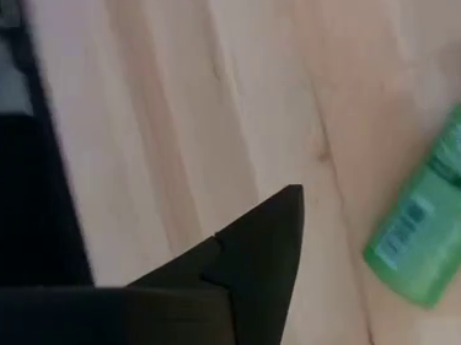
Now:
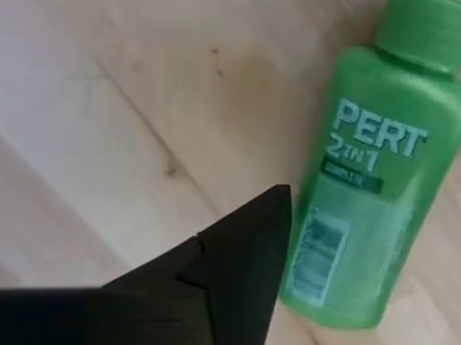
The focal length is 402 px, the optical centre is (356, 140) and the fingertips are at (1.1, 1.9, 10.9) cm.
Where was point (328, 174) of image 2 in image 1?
[432, 169]
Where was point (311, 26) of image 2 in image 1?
[445, 82]
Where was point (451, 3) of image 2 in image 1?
out of view
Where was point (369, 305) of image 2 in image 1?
[432, 279]
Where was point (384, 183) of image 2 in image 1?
out of view
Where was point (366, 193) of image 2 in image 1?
[452, 186]
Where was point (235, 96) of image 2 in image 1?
[384, 116]
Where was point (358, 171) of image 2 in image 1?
[452, 169]
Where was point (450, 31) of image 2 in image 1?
out of view
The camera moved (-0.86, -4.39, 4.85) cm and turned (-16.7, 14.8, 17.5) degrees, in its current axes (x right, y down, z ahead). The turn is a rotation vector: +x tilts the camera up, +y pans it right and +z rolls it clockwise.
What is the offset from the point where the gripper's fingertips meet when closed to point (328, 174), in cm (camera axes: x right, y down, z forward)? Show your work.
Match in image 1: (432, 169)
Lens distortion: small
With the camera's turn undone = (432, 169) rotated by (16.7, -14.8, -17.5) degrees = (316, 43)
Parallax in y = 43 - 174 = -131 px
Pixels from centre = 43 - 140 = -97 px
Depth = (focal length · move down - pixels from centre · move ahead) / parallax = (402 · (-4.39) - (-97) · 4.85) / (-131) = (-1764.78 - (-470.45)) / (-131) = -1294.33 / (-131) = 9.9 cm
Right of the camera = (x - centre x) · depth / focal length = (328 - 356) · 9.9 / 402 = -0.7 cm
Down from the camera = (y - centre y) · depth / focal length = (174 - 140) · 9.9 / 402 = 0.8 cm
Offset = (right, down, depth) - fingertips = (-0.7, 0.8, 9.9) - (1.1, 1.9, 10.9) = (-1.8, -1.1, -1.0) cm
If I closed now, would that point be between the fingertips? maybe
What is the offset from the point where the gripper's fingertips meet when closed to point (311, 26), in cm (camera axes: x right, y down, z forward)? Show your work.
Match in image 1: (445, 82)
Lens distortion: small
With the camera's turn undone = (445, 82) rotated by (16.7, -14.8, -17.5) degrees = (302, -54)
Parallax in y = -54 - 26 = -80 px
Pixels from centre = -54 - 140 = -194 px
Depth = (focal length · move down - pixels from centre · move ahead) / parallax = (402 · (-4.39) - (-194) · 4.85) / (-80) = (-1764.78 - (-940.9)) / (-80) = -823.88 / (-80) = 10.3 cm
Right of the camera = (x - centre x) · depth / focal length = (311 - 356) · 10.3 / 402 = -1.2 cm
Down from the camera = (y - centre y) · depth / focal length = (26 - 140) · 10.3 / 402 = -2.9 cm
Offset = (right, down, depth) - fingertips = (-1.2, -2.9, 10.3) - (1.1, 1.9, 10.9) = (-2.3, -4.8, -0.6) cm
If I closed now, would that point be between the fingertips? no
